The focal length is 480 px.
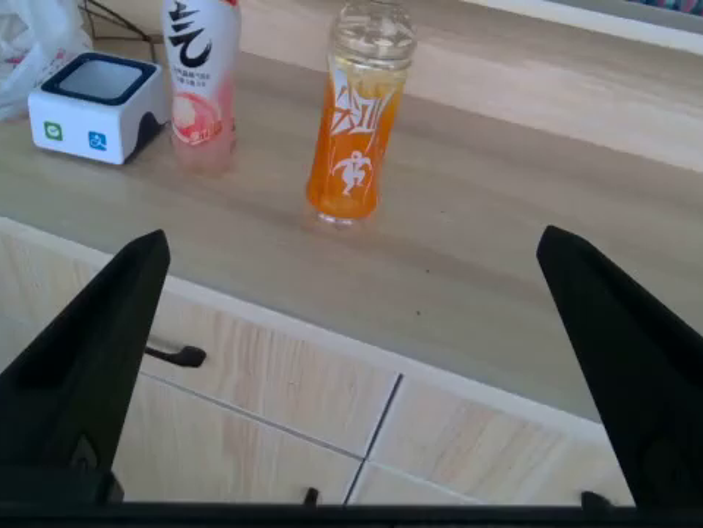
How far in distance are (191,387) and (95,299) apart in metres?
0.374

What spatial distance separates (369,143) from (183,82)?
0.178 metres

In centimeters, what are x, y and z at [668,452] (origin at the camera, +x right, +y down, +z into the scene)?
(5.2, 3.1, 8.2)

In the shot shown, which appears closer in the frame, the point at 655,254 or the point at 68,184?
the point at 68,184

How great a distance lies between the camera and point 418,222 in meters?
0.492

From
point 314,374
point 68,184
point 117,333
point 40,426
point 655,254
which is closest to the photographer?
point 40,426

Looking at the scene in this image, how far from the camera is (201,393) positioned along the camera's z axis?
17.25 inches

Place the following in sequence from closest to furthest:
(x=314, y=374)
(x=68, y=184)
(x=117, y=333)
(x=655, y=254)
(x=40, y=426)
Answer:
(x=40, y=426), (x=117, y=333), (x=314, y=374), (x=68, y=184), (x=655, y=254)

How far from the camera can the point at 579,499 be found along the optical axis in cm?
39.7

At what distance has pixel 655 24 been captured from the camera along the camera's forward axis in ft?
1.714

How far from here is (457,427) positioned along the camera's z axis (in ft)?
1.231

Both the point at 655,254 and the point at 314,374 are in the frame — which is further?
the point at 655,254

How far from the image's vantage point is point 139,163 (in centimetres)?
48.5

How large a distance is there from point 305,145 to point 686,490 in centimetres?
52.9

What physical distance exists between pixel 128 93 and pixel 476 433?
44.4 centimetres

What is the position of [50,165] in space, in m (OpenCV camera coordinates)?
(-0.300, -0.099, 0.459)

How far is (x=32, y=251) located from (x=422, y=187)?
38.6 cm

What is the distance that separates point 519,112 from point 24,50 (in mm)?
704

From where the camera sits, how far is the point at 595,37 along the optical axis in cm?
61.2

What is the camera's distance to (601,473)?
36.5 centimetres

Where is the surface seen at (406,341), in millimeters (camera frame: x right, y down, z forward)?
(42, 60, 377)

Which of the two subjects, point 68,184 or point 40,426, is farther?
point 68,184

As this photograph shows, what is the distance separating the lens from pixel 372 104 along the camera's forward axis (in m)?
0.346
